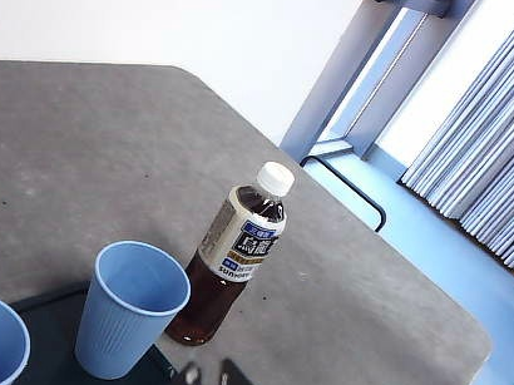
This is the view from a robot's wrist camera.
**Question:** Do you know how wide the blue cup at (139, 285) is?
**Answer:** about 0.070 m

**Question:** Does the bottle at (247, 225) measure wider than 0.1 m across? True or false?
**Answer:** false

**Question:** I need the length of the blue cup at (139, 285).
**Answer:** about 0.123 m

